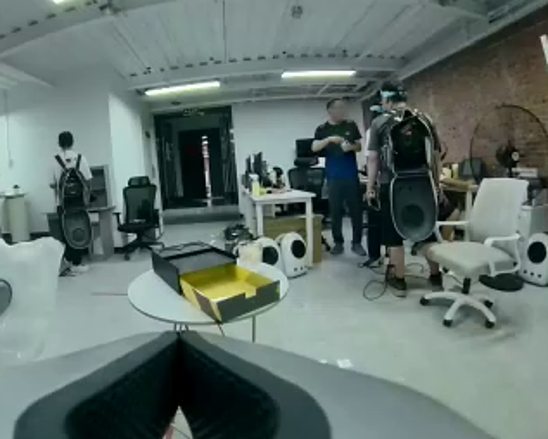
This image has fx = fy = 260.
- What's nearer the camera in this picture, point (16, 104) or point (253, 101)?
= point (16, 104)
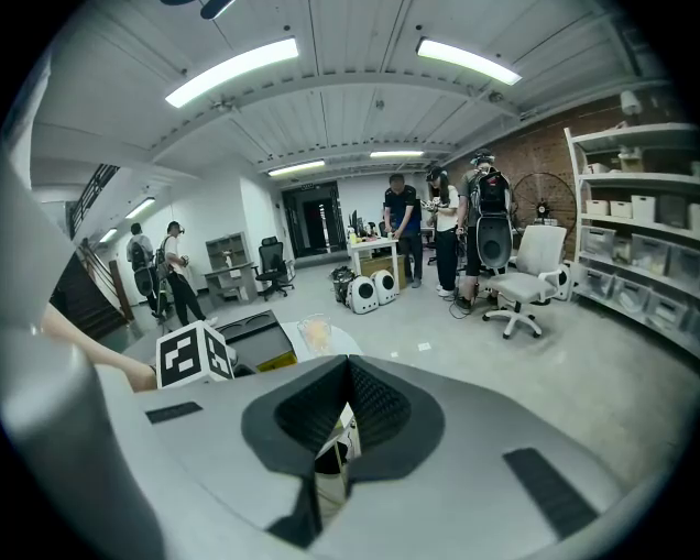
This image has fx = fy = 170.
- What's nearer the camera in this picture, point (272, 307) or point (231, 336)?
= point (231, 336)
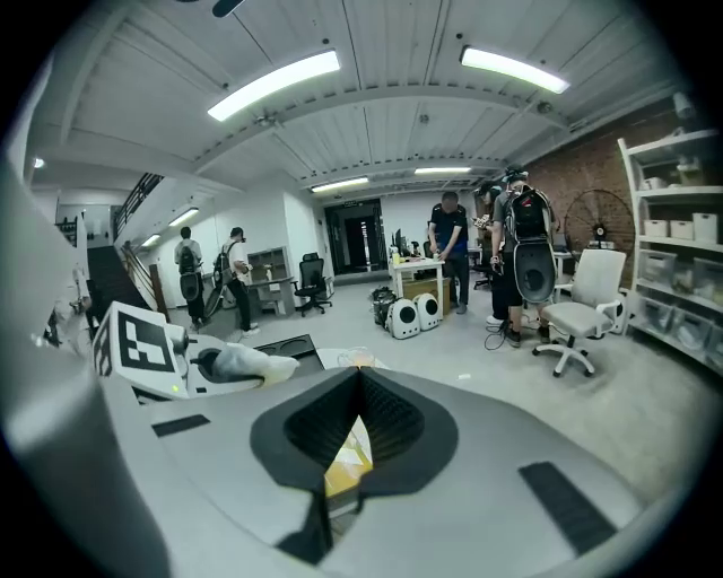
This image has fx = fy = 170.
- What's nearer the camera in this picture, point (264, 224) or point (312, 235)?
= point (264, 224)
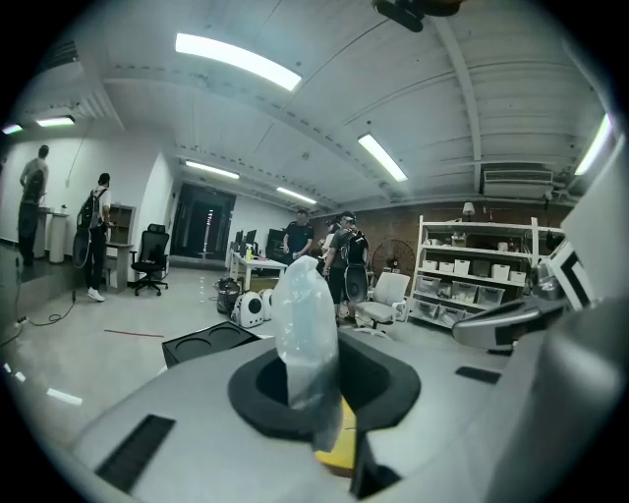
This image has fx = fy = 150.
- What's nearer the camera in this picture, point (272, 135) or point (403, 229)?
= point (272, 135)
